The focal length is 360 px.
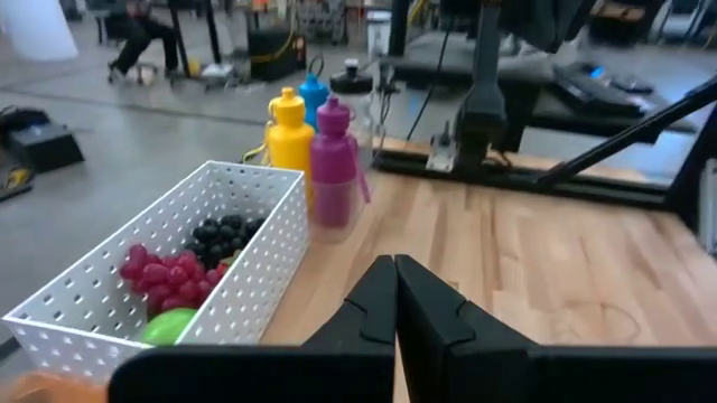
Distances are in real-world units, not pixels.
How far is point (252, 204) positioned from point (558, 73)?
997 mm

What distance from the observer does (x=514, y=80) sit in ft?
2.907

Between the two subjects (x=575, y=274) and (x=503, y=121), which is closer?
(x=575, y=274)

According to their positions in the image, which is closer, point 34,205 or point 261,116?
point 34,205

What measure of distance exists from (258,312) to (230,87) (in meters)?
4.475

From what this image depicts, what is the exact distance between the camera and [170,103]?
3.801m

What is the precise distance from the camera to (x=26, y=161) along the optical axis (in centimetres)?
247.0

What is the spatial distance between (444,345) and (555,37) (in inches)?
12.39

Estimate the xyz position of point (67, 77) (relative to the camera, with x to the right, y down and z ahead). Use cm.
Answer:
(-364.1, -157.7, 444.7)

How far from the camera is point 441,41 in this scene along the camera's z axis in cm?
119.4

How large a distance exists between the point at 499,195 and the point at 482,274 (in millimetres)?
232

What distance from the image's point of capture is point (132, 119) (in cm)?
339.6

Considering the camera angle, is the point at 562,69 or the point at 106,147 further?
the point at 106,147

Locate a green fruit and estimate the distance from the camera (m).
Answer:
(169, 328), 0.311 m

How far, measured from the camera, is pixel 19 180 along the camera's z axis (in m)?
2.324

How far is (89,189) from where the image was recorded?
230.5 centimetres

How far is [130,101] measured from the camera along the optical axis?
3.830m

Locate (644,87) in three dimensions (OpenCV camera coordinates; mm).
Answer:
(820, -340, 1040)
